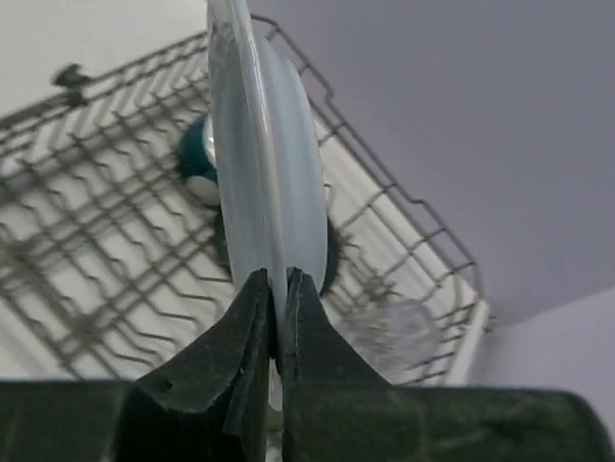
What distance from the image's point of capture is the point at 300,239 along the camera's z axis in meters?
0.146

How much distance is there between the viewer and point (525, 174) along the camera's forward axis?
2.249ft

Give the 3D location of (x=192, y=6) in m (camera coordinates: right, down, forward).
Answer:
(-0.152, -0.296, 0.698)

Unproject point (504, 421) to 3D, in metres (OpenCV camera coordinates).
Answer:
(0.012, 0.011, 0.032)

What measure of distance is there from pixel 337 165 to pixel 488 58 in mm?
230

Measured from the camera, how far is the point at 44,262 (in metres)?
0.456

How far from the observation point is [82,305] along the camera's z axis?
1.513 ft

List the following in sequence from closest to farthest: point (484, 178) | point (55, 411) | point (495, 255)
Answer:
point (55, 411), point (484, 178), point (495, 255)

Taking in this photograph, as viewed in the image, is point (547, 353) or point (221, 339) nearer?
point (221, 339)

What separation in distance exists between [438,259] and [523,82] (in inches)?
10.45

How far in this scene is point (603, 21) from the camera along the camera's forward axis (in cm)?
54.3

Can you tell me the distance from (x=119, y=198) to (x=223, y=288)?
13.6 centimetres

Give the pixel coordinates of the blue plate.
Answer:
(263, 165)

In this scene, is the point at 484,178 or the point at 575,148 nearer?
the point at 575,148

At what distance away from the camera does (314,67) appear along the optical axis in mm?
734

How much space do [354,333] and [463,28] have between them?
37.1cm

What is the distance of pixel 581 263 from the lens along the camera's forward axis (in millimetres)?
723

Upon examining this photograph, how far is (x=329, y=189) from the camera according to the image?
2.297 ft
